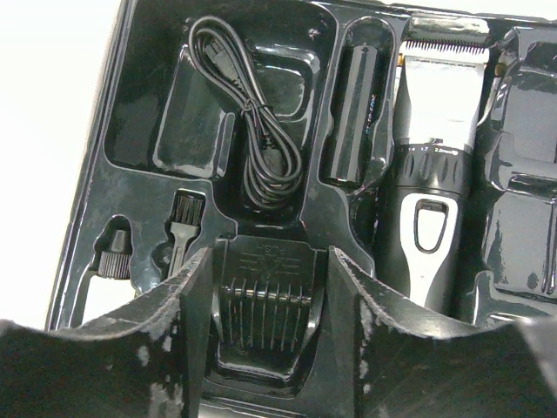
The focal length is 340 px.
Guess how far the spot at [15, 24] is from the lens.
23.1 centimetres
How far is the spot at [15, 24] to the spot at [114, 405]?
27.9 centimetres
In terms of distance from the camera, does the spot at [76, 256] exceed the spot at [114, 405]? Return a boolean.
True
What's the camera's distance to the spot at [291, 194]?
17.4 centimetres
